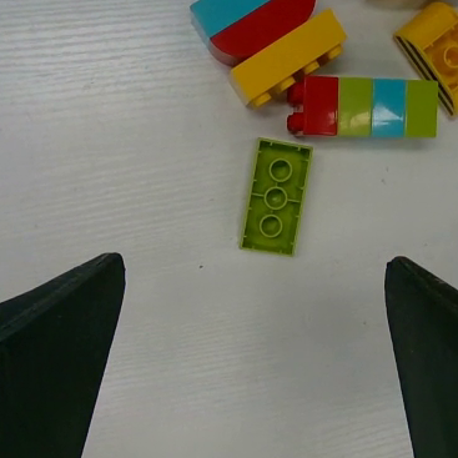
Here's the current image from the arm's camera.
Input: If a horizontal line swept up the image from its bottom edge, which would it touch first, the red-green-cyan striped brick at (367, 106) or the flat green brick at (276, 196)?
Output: The flat green brick
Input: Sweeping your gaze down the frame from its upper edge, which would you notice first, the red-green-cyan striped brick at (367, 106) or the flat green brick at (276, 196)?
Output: The red-green-cyan striped brick
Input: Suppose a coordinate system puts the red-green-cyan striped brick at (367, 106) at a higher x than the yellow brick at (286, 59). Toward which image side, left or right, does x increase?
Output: Right
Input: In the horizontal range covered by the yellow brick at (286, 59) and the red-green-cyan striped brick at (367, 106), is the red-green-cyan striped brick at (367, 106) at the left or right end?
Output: Right
